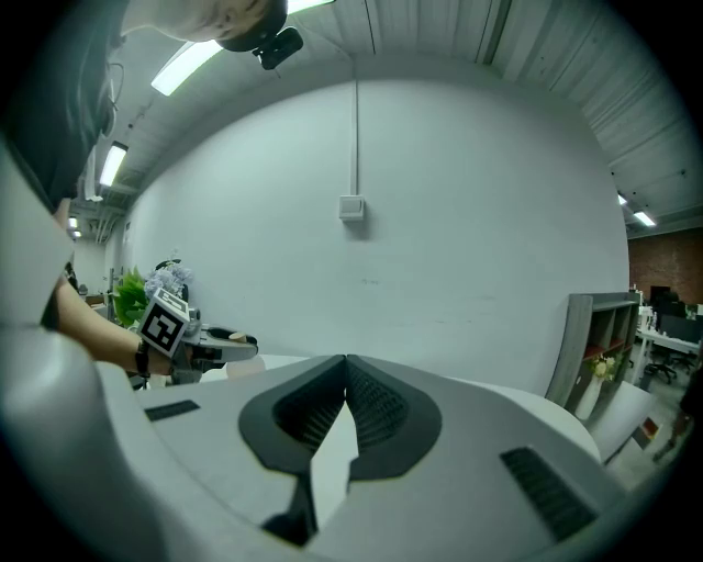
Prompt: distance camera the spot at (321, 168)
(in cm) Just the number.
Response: 62.2

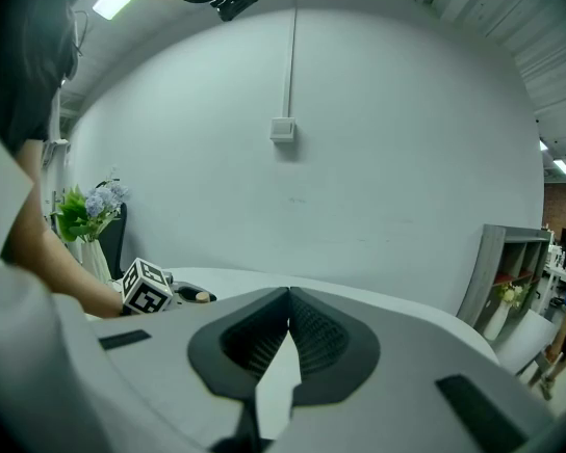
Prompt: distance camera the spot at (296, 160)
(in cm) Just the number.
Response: 56.2

